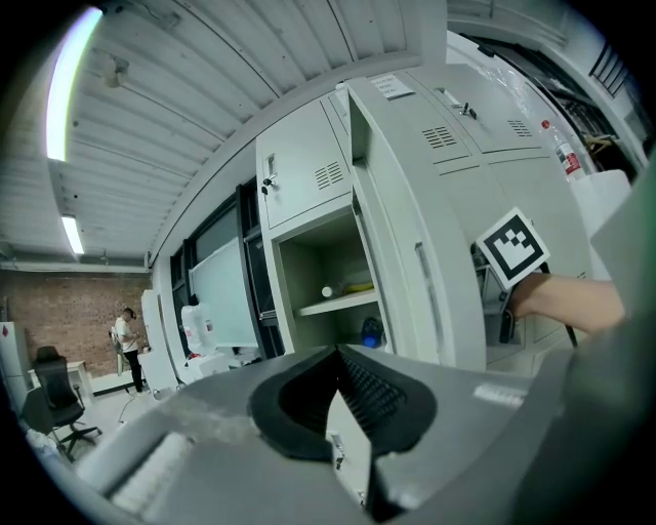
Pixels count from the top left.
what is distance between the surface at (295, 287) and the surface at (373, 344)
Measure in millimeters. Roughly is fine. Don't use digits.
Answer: Three hundred twenty-two millimetres
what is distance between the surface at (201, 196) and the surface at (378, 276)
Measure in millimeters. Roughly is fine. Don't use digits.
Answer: Two thousand two hundred seventy-one millimetres
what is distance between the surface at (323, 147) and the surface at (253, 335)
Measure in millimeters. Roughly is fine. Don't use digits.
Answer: One thousand seven hundred thirty-two millimetres
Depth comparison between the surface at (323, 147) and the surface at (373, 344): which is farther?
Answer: The surface at (373, 344)
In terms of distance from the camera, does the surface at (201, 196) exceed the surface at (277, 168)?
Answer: Yep
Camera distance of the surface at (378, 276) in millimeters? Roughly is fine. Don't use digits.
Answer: Three hundred four millimetres
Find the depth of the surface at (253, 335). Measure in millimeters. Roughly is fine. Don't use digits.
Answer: One thousand four hundred sixty-four millimetres
